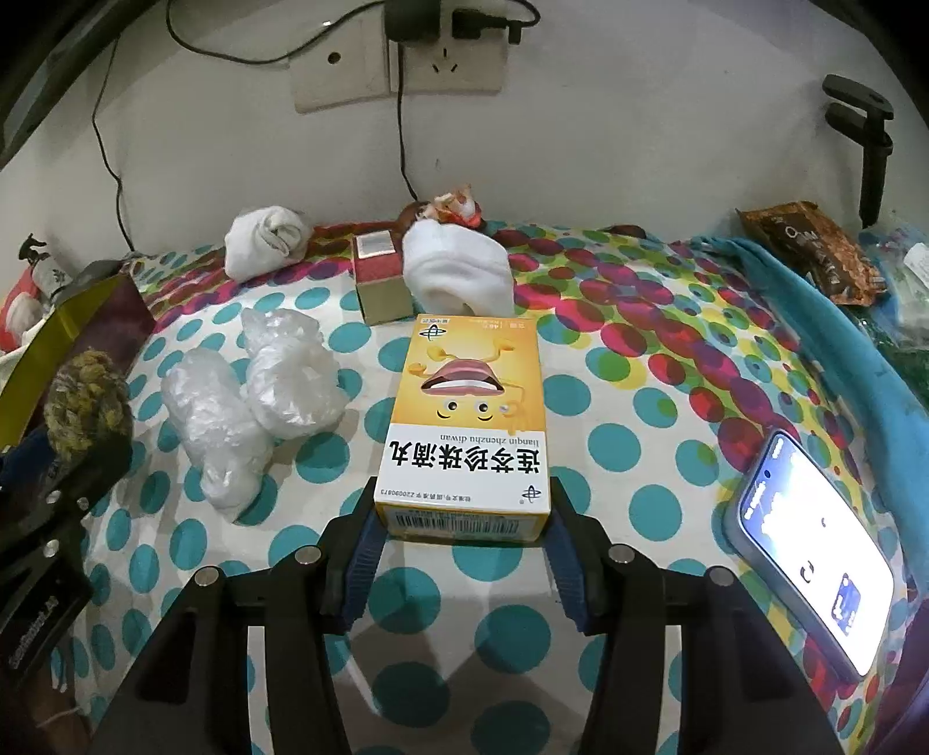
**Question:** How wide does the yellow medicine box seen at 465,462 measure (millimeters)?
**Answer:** 49 mm

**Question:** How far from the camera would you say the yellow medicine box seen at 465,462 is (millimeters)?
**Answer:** 104 mm

